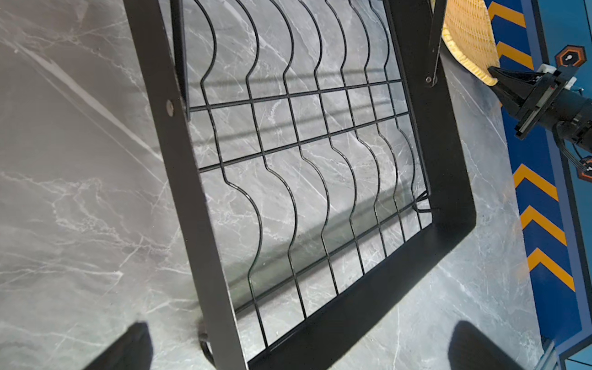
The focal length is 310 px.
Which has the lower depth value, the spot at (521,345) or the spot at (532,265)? The spot at (521,345)
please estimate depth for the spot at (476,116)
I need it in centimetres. ~51.4 cm
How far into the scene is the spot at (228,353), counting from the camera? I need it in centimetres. ~16.7 cm
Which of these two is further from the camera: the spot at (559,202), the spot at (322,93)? The spot at (559,202)
